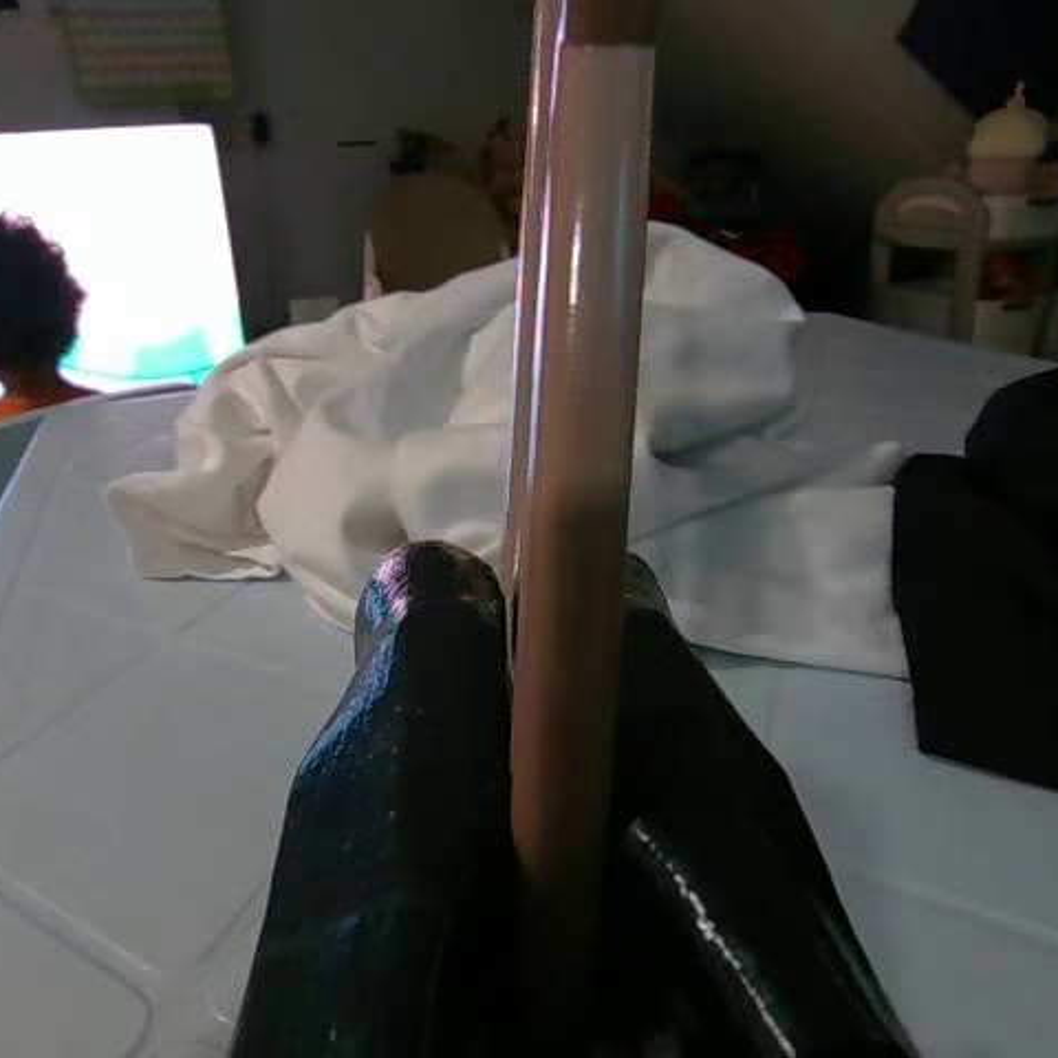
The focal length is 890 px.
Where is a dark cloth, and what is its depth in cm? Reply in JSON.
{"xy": [1023, 534], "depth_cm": 26.7}
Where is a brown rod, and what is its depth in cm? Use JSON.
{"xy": [583, 281], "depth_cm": 5.8}
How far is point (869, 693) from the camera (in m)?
0.300
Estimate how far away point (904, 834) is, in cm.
24.0
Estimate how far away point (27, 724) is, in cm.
30.8
